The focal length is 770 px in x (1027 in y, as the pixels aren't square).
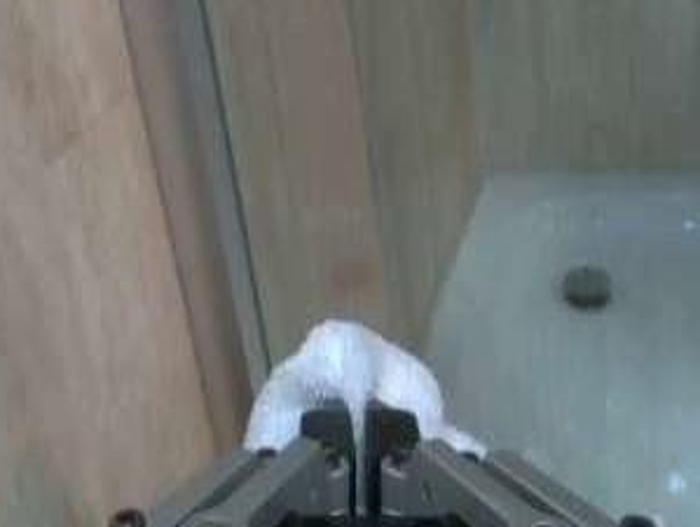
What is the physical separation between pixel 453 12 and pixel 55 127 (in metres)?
0.23

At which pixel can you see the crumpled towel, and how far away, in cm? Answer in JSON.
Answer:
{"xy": [345, 371], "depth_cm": 20.6}

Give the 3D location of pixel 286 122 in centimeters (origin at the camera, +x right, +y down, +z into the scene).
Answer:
(-3.9, -6.7, 47.5)

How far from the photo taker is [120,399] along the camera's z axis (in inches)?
18.32

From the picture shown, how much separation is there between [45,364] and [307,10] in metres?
0.21

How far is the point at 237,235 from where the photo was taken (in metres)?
0.50

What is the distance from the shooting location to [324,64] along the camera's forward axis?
45.5 cm

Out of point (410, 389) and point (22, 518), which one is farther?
point (22, 518)

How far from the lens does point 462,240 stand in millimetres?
488

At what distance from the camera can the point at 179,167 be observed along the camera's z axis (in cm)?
48.3

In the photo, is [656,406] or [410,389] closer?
[410,389]

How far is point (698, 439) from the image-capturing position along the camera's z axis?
1.515ft

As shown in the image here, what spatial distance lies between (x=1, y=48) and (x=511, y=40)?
0.27 m

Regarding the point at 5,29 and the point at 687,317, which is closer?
the point at 5,29

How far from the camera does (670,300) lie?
1.430 ft

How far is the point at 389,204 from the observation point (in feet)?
1.57

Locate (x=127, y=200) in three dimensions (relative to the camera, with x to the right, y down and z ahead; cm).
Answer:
(-13.5, -2.9, 45.9)

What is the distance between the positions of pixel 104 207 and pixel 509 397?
0.861 ft
